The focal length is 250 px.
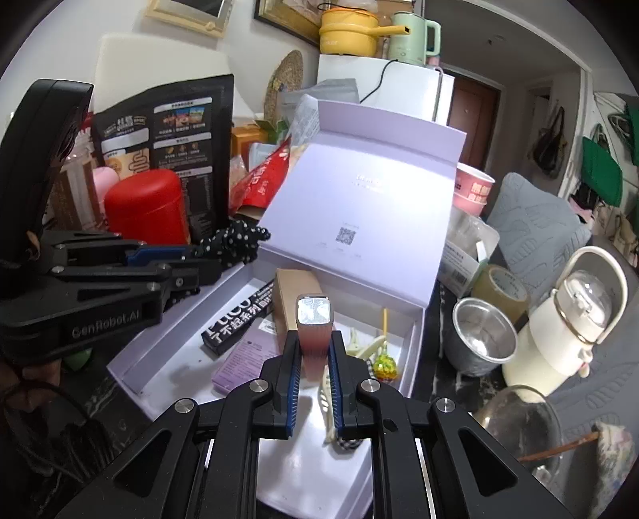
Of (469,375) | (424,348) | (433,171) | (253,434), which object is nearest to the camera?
(253,434)

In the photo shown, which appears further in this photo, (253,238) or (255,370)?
(255,370)

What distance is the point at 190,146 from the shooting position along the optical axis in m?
0.270

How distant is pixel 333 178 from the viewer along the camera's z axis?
0.999 feet

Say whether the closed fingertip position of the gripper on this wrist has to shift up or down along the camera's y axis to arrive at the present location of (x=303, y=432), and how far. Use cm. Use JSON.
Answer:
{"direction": "down", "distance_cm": 9.9}

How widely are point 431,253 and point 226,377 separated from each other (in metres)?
0.242

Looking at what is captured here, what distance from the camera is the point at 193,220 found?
0.320 metres

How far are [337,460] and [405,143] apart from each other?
0.387 meters

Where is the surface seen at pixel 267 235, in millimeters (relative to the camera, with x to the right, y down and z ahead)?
(-32, -26, 168)

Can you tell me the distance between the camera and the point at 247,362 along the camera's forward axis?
0.686ft

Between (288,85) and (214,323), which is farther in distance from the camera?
(288,85)

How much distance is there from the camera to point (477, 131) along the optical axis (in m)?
2.475

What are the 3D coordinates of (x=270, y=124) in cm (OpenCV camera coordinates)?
(-9.7, -33.3, 47.7)

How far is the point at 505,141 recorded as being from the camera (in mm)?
2062

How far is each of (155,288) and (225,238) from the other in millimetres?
72

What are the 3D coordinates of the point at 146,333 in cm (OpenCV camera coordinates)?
(-14.9, 5.5, 17.8)

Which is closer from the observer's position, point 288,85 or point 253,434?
point 253,434

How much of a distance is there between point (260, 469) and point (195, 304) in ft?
0.562

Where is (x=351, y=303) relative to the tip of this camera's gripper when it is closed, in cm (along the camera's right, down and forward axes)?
(4.1, -0.2, 14.4)

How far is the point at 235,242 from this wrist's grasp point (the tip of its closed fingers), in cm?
8.5

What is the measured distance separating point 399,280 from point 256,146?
392 mm

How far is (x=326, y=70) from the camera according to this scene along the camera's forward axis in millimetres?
684

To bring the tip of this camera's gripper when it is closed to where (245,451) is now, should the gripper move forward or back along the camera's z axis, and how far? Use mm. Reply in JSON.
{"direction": "back", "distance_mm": 81}

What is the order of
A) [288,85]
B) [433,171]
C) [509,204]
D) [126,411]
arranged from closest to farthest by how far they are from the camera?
[126,411]
[433,171]
[288,85]
[509,204]

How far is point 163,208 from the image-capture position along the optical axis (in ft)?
0.711

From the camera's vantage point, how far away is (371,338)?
264 millimetres

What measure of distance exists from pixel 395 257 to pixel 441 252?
5.5 cm
